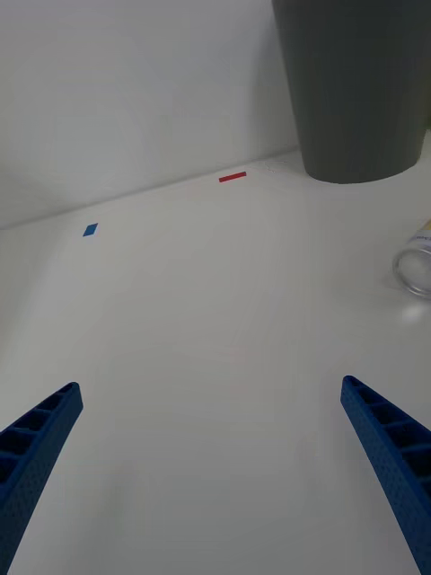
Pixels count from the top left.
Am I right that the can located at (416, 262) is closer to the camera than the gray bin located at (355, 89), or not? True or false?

true

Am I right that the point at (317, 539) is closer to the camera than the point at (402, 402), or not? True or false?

true

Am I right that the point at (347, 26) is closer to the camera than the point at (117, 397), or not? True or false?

false

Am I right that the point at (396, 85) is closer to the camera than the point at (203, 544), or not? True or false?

false

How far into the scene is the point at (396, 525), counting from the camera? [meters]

0.179

